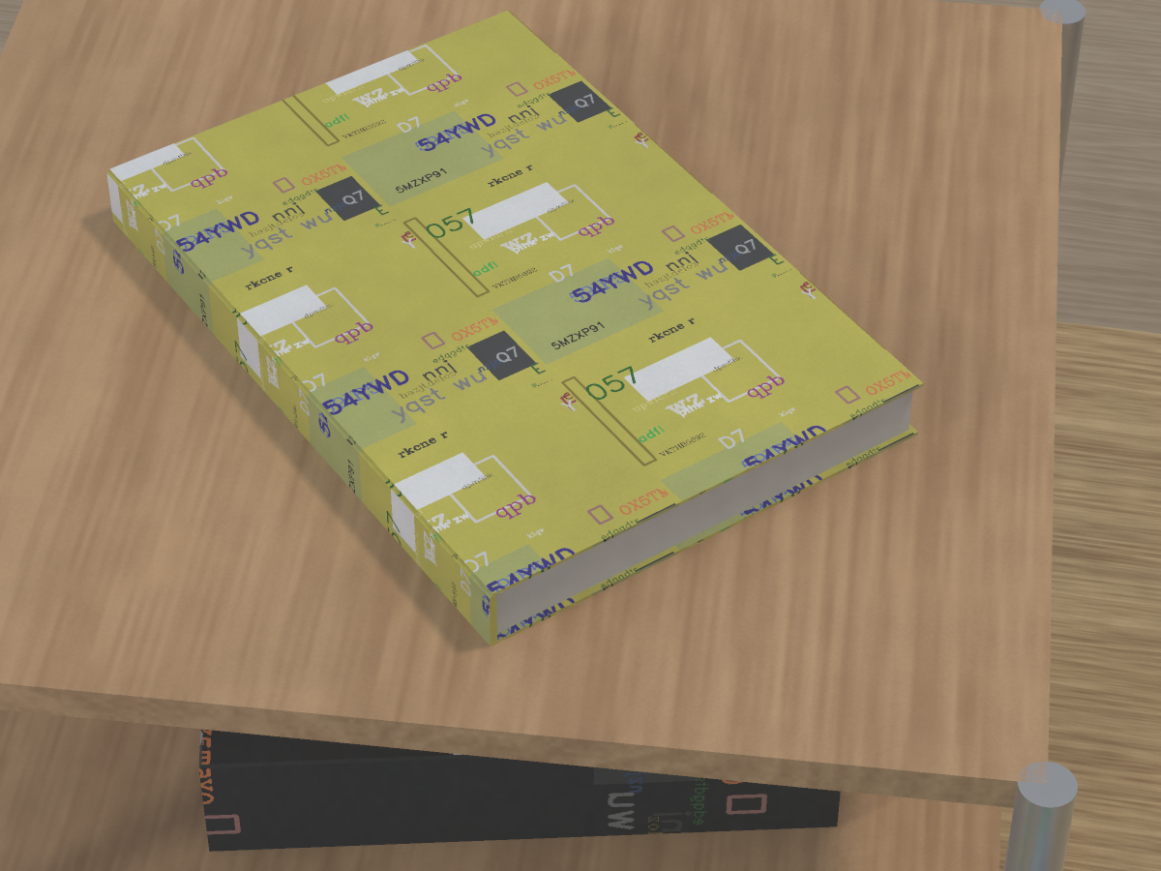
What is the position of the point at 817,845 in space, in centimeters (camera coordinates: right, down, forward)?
(6.8, 11.8, 89.2)

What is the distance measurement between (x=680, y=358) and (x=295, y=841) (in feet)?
0.63

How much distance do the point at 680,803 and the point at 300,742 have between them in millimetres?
110

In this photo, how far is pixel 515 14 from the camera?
3.106 feet

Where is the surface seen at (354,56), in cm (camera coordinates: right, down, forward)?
(-6.8, -11.4, 93.1)

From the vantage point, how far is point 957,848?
892mm

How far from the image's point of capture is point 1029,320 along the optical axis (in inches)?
33.32

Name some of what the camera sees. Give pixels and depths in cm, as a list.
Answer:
- book (510, 319): 81.8 cm

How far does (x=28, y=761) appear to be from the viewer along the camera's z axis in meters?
0.91

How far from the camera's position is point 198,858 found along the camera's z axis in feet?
2.91

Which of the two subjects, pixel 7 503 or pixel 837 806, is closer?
pixel 7 503

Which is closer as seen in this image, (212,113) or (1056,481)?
(212,113)

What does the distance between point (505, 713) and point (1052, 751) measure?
416mm

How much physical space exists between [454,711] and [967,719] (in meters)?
0.12

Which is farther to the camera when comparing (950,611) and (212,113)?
(212,113)

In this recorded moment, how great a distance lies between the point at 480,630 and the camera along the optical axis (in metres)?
0.76

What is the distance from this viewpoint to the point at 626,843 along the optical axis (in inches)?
35.14

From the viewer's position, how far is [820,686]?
2.463 feet
